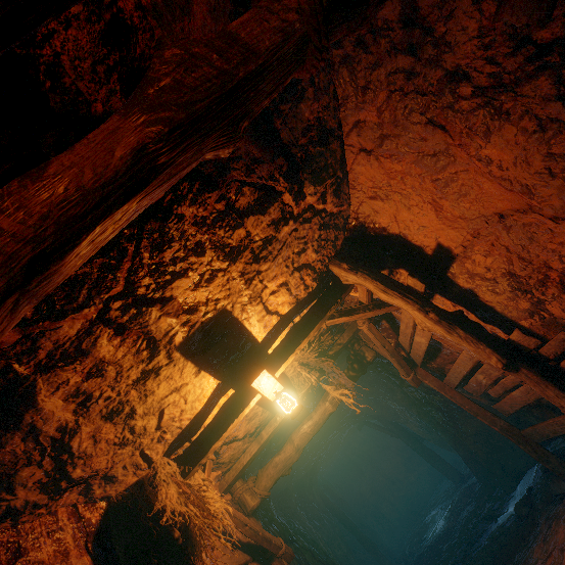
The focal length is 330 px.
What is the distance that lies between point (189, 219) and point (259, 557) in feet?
19.6

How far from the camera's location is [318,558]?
820 cm

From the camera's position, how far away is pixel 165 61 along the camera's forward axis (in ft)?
4.81

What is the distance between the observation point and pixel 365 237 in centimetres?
489

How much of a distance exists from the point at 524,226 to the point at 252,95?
284cm

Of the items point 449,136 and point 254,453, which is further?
point 254,453

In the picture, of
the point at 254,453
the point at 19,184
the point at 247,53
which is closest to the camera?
the point at 19,184

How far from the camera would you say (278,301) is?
452 cm

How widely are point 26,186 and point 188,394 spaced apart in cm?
333

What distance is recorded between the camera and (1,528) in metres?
2.75

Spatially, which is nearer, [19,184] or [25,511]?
[19,184]

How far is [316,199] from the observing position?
3.99 metres

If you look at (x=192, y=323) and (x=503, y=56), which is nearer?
(x=503, y=56)

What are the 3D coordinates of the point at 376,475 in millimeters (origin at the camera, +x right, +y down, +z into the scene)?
(5024, 10351, 17226)

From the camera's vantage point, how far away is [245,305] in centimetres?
387

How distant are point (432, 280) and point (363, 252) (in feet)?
3.43

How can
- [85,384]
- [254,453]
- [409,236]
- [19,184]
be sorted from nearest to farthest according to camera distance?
[19,184]
[85,384]
[409,236]
[254,453]

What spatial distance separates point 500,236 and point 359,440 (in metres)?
17.5

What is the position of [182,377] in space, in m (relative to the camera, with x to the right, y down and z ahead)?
(-1.18, 1.12, 3.80)

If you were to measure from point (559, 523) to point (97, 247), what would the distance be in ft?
22.4

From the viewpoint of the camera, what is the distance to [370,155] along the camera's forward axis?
12.6 feet

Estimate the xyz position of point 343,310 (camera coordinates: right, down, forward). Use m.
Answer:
(1.01, 0.47, 5.42)

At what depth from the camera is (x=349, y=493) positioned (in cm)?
1736
